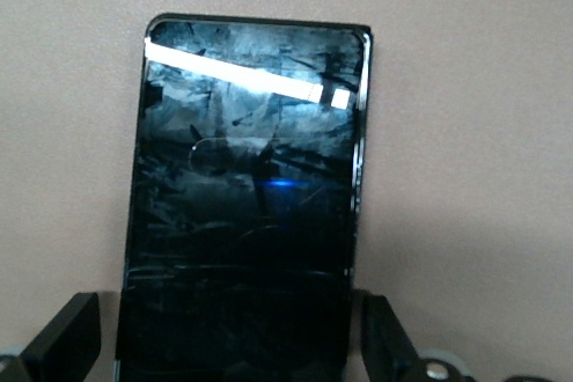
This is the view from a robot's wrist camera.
Question: Give the horizontal offset in the image from the fingertips to the small black phone at (236, 294). Report lengths in centimetres. Number only. Count right as positive.
Answer: 0.2

Question: Teleop check: in the wrist view, should I jog up or down to line up with the small black phone at (236, 294), and how far in centimetres? Number only. Positive means up.
Answer: 1.6

Question: In this picture, how far from the camera is the small black phone at (236, 294) in centimetres? Number only.
Answer: 13.7

